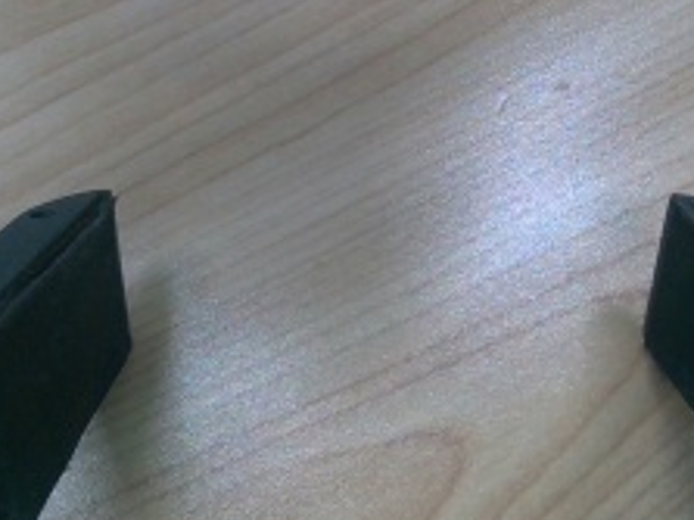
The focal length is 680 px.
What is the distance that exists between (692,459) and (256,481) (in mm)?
60

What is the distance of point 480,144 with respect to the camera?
11.3 cm

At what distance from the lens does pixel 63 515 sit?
0.295 feet

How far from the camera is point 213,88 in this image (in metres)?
0.12

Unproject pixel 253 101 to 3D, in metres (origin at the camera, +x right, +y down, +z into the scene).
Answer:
(-0.016, -0.027, 0.116)

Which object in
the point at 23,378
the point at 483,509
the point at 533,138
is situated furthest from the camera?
the point at 533,138

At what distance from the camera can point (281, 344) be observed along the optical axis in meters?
0.10

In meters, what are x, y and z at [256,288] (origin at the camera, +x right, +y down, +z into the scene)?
(-0.014, 0.004, 0.103)

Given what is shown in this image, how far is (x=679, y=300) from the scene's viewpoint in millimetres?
84

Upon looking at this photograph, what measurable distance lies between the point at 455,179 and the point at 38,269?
0.07m

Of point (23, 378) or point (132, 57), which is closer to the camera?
point (23, 378)

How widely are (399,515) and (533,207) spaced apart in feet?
0.17

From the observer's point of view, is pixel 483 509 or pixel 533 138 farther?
pixel 533 138

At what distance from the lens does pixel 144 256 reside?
0.343 ft

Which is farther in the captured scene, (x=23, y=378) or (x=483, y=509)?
(x=483, y=509)

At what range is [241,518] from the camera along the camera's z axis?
9.0 cm

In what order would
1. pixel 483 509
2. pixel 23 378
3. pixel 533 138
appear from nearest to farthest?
pixel 23 378, pixel 483 509, pixel 533 138

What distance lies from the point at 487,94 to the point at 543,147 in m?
0.01

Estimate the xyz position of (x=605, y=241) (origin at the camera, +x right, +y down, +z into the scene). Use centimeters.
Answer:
(4.1, -0.3, 10.6)

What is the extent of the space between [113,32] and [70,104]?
0.65 inches

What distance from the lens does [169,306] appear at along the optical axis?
101 mm

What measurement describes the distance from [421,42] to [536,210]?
0.04 meters

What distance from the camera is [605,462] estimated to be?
0.307 ft
